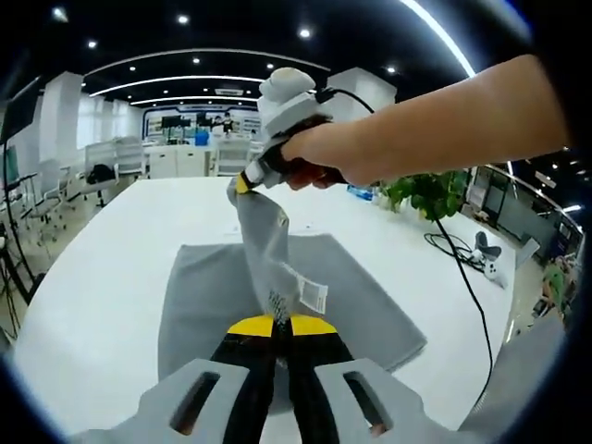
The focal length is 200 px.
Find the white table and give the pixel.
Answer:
(102, 268)

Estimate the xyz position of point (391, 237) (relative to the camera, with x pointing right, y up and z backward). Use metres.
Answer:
(0.336, -0.038, -0.591)

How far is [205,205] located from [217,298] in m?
0.40

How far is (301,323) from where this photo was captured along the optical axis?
0.320 feet

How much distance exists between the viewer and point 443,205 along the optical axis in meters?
0.58

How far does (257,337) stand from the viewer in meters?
0.08

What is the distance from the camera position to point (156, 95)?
13.367 feet

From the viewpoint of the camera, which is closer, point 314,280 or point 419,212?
point 314,280

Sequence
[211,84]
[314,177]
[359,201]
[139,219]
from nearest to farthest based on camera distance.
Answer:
[314,177] → [139,219] → [359,201] → [211,84]

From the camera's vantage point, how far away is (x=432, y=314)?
28.1 centimetres

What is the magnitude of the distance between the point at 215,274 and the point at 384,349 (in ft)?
1.00

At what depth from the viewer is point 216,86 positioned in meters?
4.54

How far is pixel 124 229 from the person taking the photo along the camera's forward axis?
383mm

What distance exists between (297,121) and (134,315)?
1.106ft

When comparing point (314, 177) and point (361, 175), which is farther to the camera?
point (314, 177)

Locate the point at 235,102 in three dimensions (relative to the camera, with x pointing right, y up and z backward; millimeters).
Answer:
(-1766, 3978, -5259)

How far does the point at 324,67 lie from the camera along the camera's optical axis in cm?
312.7

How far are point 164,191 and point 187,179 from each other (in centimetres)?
19.3
